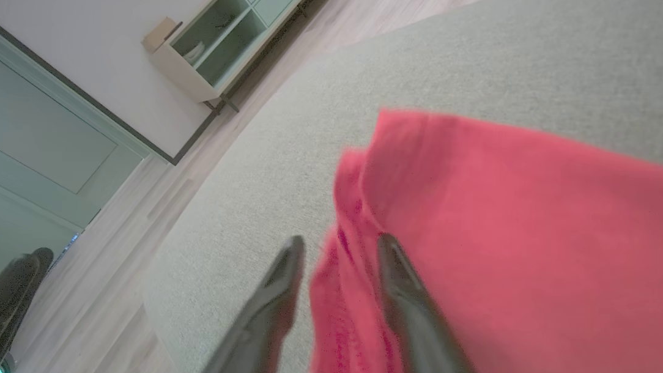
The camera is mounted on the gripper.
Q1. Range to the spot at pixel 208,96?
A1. 202.9 cm

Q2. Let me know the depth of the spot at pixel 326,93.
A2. 37.7 cm

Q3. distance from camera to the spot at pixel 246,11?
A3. 186.5 cm

